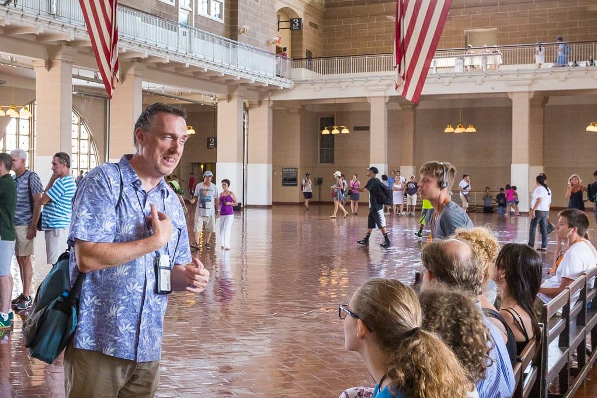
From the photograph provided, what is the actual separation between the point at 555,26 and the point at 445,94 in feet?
23.0

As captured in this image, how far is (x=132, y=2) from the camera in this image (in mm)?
23968

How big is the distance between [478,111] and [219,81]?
1244 cm

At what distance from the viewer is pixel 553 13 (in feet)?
106

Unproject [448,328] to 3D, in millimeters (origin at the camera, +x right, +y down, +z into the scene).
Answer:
(480, 418, 2520)

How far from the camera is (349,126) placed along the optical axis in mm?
35797

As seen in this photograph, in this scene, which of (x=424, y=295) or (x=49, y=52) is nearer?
(x=424, y=295)

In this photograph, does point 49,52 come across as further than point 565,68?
No

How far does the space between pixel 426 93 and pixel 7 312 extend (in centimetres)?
2398

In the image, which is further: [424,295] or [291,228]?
[291,228]

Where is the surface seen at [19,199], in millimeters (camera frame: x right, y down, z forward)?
(-2740, 7, 7573)

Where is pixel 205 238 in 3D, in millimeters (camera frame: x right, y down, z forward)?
(-1785, 751, 14843)

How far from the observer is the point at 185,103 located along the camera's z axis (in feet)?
108

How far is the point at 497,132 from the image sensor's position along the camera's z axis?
3416 cm

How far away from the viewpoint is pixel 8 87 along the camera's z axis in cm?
2513

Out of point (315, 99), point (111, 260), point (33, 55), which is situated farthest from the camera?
point (315, 99)

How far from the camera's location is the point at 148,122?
9.13 feet

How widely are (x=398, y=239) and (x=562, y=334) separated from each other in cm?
1284

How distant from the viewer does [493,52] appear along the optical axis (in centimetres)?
2861

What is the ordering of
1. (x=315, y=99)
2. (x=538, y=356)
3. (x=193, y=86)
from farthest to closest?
1. (x=315, y=99)
2. (x=193, y=86)
3. (x=538, y=356)

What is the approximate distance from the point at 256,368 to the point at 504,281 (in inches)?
99.6

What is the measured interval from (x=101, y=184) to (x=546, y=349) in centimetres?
222

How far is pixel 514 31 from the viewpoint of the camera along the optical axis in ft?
109
